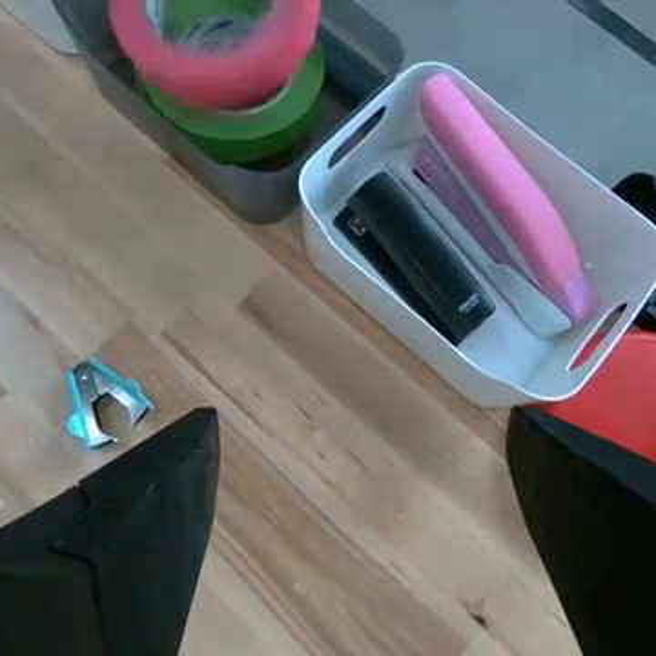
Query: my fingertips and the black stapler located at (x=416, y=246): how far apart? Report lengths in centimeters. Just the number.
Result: 27.8
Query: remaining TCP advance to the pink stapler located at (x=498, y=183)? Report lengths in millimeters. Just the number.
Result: 266
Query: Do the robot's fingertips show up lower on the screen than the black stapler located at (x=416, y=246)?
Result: Yes.
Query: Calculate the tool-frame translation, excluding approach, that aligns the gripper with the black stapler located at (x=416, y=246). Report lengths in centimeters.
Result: right 5.2; down 2.6
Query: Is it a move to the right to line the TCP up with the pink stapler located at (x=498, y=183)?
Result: Yes.
